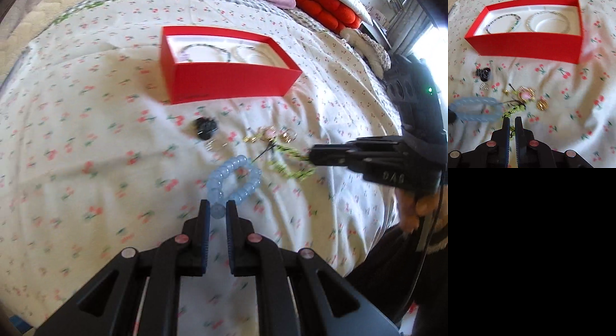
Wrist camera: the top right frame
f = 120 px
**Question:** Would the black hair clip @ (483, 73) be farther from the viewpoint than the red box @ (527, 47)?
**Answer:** yes

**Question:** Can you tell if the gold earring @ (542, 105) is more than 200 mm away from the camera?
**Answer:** no

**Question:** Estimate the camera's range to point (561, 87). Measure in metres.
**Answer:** 0.155 m

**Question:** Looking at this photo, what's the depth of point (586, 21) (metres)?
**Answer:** 0.187 m

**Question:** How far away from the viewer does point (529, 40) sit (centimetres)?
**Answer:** 14.4 cm

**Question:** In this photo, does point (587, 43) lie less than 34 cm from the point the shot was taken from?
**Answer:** yes

